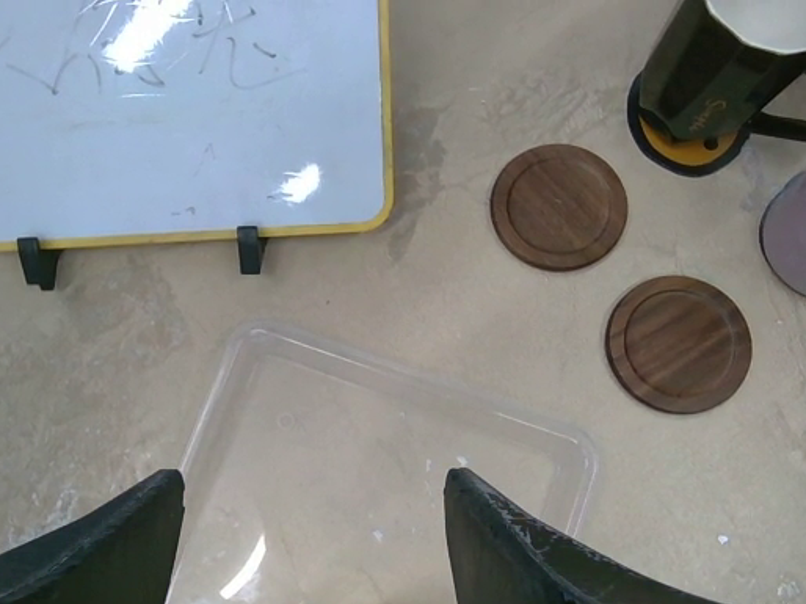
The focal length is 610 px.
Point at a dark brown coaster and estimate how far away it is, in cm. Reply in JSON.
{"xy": [560, 201], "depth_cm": 40.8}
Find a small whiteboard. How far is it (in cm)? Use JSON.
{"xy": [82, 123], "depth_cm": 37.6}
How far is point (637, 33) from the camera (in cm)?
43.0
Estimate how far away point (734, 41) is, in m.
0.304
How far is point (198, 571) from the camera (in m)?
0.391
